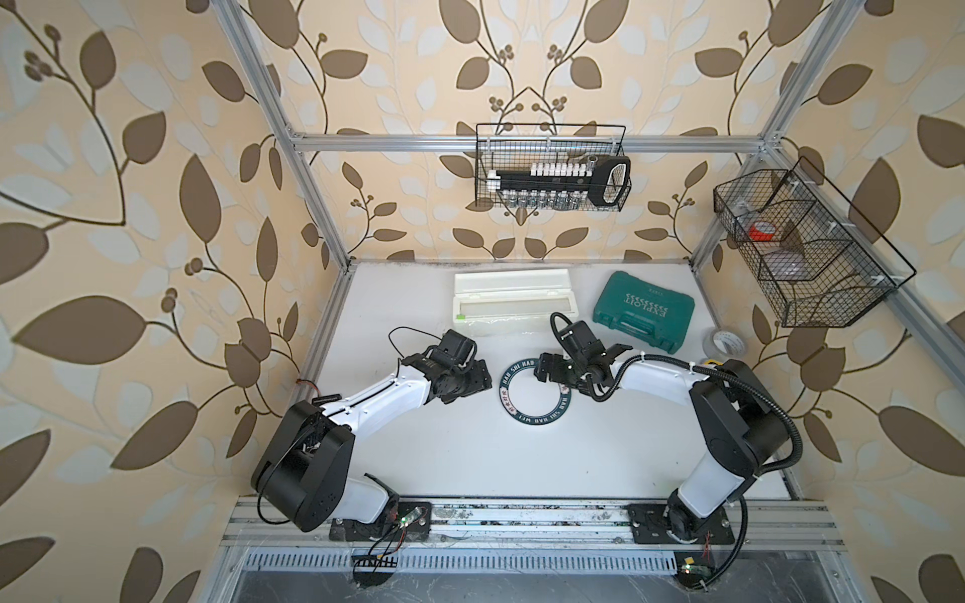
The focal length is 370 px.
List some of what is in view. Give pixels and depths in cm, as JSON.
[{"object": "green tool case", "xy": [657, 315], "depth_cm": 103.0}]
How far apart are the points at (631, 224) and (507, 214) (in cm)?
38.6
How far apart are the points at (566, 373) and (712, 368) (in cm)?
34.1
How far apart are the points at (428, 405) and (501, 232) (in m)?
0.677
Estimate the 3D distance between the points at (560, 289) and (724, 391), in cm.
56.8
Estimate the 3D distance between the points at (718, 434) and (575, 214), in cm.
78.0
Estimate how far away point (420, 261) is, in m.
1.259
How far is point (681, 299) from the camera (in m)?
1.076
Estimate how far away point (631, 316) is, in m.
1.034
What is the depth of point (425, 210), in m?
1.108
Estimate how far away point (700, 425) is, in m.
0.502
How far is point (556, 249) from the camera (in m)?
1.229
